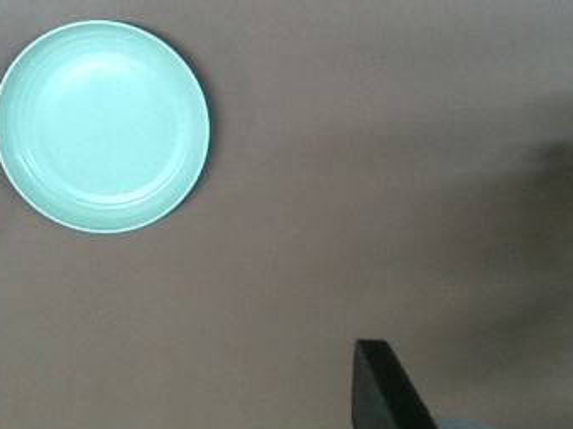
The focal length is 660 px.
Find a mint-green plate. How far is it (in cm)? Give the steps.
Position in the image: (102, 114)
Opposite edges: (101, 21), (101, 232)
Span in pixels = 232 - 21 = 211 px
True span ≈ 19.8 cm
Distance = focal length * true span / span in pixels = 660 * 19.8 / 211 = 61.9 cm
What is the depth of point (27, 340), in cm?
67.3
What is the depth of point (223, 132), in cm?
62.1
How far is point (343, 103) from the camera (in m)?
0.612
